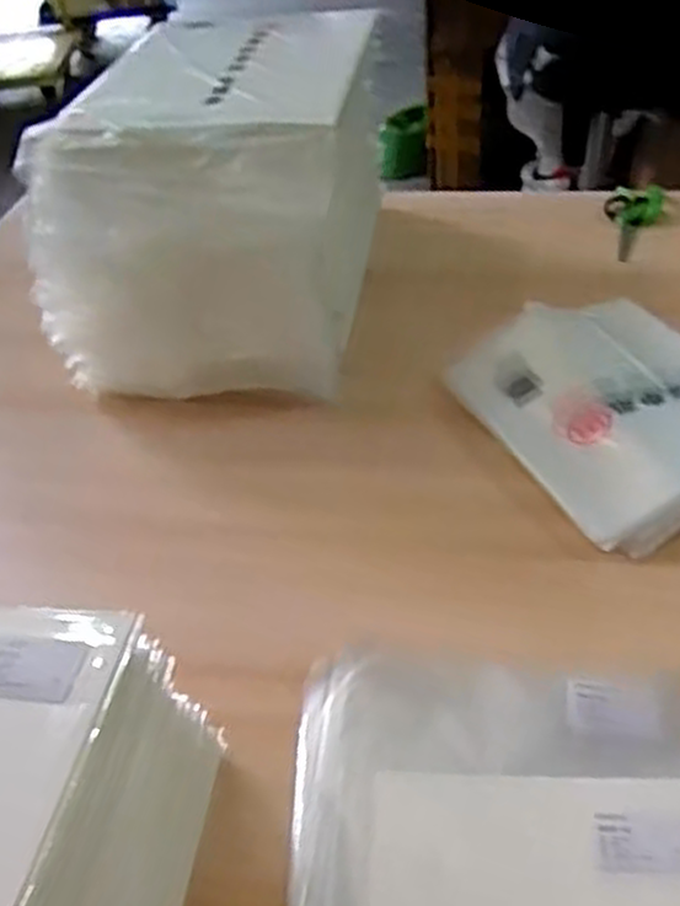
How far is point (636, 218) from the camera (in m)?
1.110
